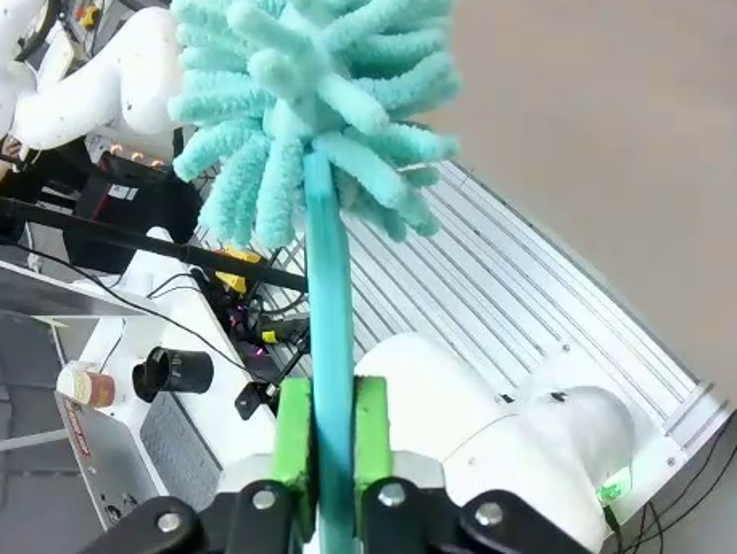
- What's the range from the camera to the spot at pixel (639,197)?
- About 59.4 cm from the camera.
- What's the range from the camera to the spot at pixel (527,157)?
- About 69.0 cm from the camera.
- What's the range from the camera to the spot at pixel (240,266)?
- About 73.4 cm from the camera.
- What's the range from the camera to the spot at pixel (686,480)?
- About 128.1 cm from the camera.
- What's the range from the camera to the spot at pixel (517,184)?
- About 69.3 cm from the camera.
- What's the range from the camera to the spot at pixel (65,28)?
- About 217.3 cm from the camera.
